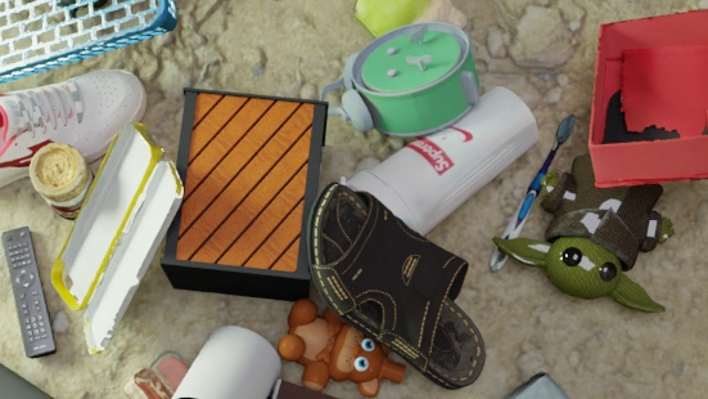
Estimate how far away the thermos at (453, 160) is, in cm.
119.6
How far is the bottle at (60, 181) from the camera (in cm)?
119.5
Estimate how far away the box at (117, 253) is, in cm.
114.3
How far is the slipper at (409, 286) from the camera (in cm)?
110.8
